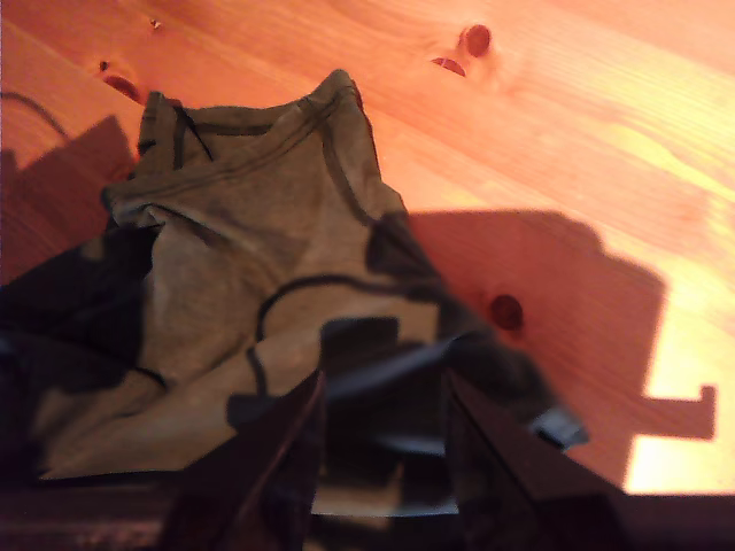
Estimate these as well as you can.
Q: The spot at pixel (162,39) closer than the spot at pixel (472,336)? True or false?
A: False.
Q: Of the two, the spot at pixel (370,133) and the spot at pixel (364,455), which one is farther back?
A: The spot at pixel (370,133).
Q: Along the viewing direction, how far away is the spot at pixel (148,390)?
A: 24.9 cm.
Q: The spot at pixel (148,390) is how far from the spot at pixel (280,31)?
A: 19.8 cm.
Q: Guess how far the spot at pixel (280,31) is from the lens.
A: 28.3 cm.
